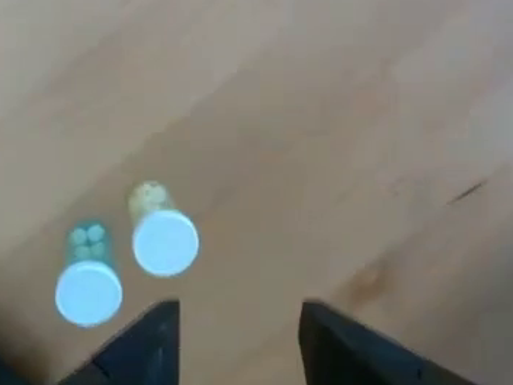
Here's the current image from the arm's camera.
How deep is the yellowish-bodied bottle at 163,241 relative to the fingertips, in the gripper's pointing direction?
About 7.3cm.

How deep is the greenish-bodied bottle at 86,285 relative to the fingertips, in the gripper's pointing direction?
About 7.7cm.

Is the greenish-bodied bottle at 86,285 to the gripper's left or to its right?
Left for the greenish-bodied bottle at 86,285.

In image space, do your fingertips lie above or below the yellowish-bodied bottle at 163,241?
The fingertips appear below the yellowish-bodied bottle at 163,241 in the 2D image.

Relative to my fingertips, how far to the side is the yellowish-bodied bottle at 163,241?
2.2cm left to line up with the yellowish-bodied bottle at 163,241.

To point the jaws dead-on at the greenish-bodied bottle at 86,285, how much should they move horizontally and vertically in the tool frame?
To center the greenish-bodied bottle at 86,285 on the tool axis, the gripper moves 5.4cm left and 2.6cm down.

